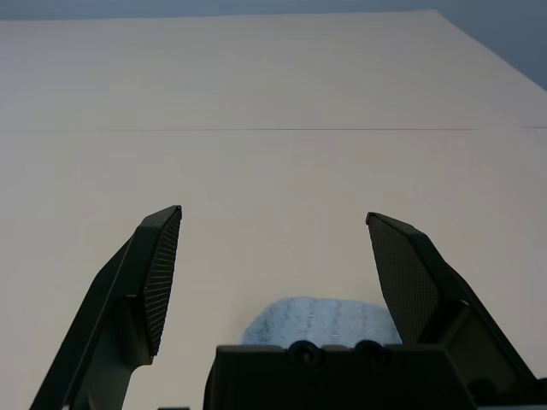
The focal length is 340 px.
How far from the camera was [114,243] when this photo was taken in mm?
293

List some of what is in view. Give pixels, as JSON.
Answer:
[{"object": "rag", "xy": [320, 319]}]
